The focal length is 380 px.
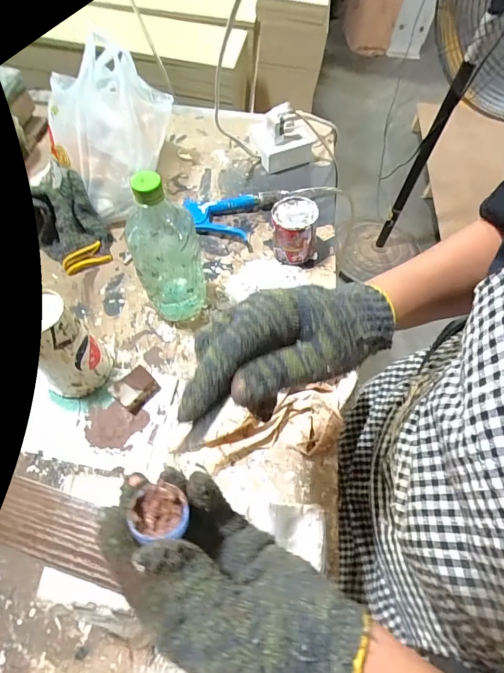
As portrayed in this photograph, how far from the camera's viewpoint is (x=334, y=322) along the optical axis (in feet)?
0.79

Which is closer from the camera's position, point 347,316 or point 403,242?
point 347,316

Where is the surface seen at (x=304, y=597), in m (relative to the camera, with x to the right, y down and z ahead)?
(0.030, 0.150, 0.220)

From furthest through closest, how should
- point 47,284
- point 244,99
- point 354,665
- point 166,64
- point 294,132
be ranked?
point 244,99 → point 166,64 → point 294,132 → point 47,284 → point 354,665

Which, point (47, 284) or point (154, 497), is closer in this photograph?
point (154, 497)

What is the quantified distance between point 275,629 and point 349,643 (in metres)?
0.05

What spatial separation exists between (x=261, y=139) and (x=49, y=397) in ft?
1.86

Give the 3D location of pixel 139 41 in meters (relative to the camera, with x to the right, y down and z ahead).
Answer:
(-0.294, -0.769, 1.001)

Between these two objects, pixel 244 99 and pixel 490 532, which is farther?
pixel 244 99

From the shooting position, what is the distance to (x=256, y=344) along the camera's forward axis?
0.23m

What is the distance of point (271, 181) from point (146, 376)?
456mm

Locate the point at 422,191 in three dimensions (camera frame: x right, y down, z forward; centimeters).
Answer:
(89.6, -76.2, 201.6)

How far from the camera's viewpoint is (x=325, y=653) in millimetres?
198

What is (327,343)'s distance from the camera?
238mm

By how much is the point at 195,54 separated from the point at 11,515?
1532mm

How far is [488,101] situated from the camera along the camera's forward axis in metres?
1.01

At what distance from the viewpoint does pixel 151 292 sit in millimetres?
499

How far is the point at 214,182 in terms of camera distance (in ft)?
2.36

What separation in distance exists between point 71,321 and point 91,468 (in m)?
0.17

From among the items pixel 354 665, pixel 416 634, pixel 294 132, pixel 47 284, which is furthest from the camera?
pixel 294 132

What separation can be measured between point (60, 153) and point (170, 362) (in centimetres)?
38.8

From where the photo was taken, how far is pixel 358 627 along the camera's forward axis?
8.48 inches

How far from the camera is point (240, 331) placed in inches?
8.87
